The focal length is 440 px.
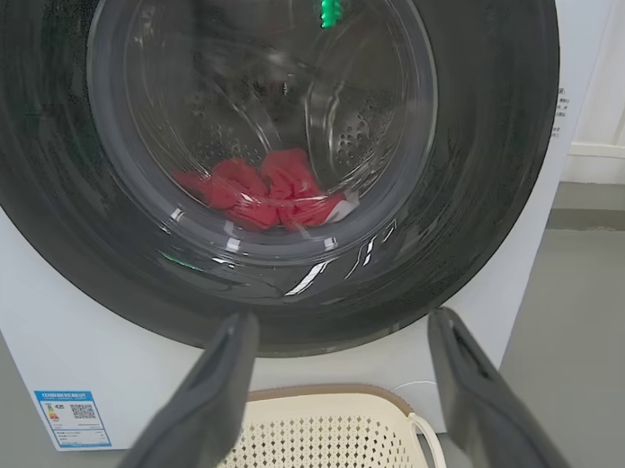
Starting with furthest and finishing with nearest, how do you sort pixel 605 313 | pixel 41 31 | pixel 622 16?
pixel 622 16 > pixel 605 313 > pixel 41 31

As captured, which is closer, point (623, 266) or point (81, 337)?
point (81, 337)

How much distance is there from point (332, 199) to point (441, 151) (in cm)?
15.2

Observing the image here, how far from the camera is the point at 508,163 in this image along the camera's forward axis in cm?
37.8

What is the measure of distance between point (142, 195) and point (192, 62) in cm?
13.6

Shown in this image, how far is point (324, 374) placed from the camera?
0.542 meters

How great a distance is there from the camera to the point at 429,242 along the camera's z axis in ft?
1.361

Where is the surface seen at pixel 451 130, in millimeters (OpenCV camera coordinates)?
(122, -90, 377)

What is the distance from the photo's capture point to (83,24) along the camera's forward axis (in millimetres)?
357

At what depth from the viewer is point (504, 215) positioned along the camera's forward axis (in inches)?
15.62

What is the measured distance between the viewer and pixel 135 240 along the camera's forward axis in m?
0.425

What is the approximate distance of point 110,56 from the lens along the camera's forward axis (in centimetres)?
38.8

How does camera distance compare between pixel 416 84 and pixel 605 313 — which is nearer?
pixel 416 84

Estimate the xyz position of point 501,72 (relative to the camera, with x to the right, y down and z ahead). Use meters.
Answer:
(0.154, -0.132, 0.349)

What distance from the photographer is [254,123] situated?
0.485 metres

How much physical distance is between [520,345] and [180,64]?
733 millimetres

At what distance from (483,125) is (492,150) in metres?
0.024

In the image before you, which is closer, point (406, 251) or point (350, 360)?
point (406, 251)

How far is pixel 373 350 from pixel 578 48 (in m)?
0.382

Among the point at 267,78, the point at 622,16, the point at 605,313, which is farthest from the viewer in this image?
the point at 622,16

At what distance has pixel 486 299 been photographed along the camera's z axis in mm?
496

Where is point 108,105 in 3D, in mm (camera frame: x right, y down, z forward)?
(-178, -113, 405)

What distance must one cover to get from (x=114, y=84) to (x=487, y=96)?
1.062 feet
